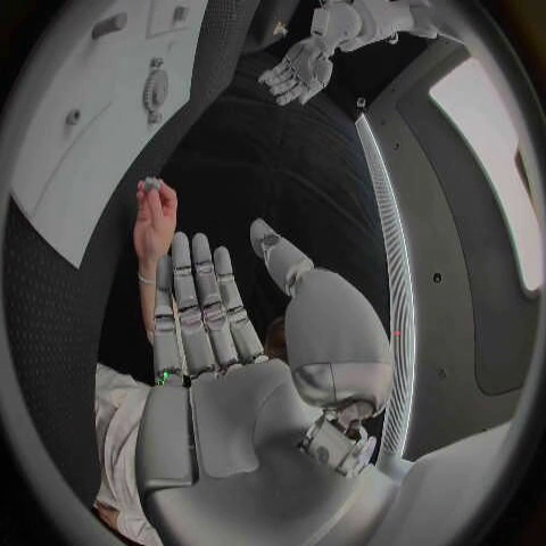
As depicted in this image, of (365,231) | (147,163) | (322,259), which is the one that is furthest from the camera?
(365,231)

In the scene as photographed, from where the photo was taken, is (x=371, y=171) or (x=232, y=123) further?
(x=371, y=171)

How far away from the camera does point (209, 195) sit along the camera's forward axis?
625mm

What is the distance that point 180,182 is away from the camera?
56.8 cm

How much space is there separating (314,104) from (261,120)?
99.7cm

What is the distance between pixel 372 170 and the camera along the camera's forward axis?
5.036ft

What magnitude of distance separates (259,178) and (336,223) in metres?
0.59

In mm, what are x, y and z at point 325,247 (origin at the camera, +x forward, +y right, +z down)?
(906, 350, -119)

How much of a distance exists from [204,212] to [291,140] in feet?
2.63

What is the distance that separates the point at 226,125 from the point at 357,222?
114.2 cm

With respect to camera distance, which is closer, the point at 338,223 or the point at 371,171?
the point at 338,223

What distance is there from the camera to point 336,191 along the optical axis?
3.551ft

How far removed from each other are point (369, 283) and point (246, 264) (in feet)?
3.22

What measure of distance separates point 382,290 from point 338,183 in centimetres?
84.1

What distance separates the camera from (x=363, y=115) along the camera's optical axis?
1659mm

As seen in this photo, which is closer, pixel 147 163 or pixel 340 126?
pixel 147 163

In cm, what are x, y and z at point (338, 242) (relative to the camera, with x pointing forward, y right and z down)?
(97.4, 47.0, -15.6)

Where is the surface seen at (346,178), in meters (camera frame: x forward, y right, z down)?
(1.215, 0.712, -0.693)

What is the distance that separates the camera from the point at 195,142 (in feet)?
2.05

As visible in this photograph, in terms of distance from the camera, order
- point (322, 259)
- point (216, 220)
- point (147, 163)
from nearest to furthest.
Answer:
point (147, 163)
point (216, 220)
point (322, 259)

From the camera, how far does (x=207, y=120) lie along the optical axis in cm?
67.8

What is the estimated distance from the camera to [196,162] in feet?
2.02

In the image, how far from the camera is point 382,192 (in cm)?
138.7
